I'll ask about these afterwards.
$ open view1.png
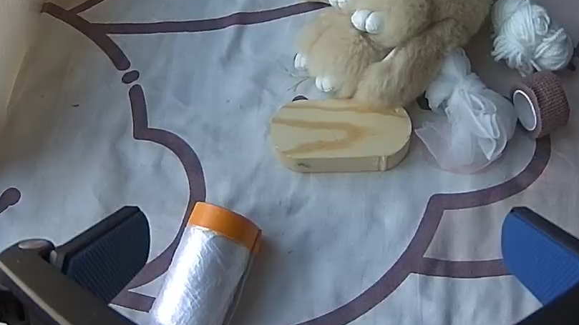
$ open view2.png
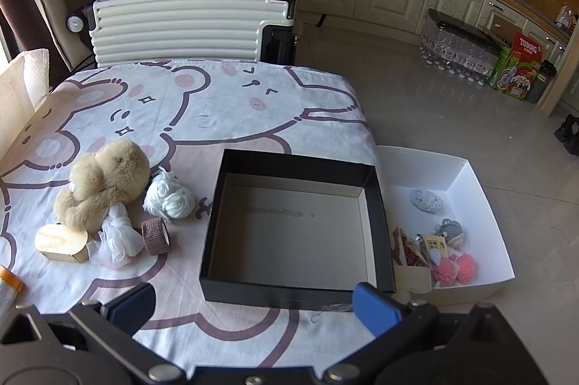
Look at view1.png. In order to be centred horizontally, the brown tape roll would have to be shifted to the left.
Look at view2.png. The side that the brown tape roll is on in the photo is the left.
